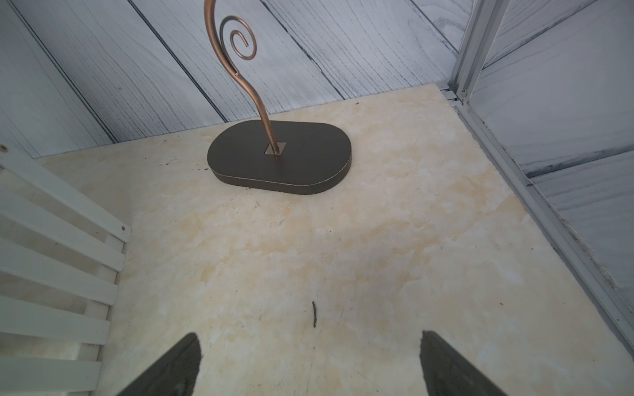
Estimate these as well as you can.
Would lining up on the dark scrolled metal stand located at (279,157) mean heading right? no
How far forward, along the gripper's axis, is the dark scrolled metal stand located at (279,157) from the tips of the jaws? 23.1 cm
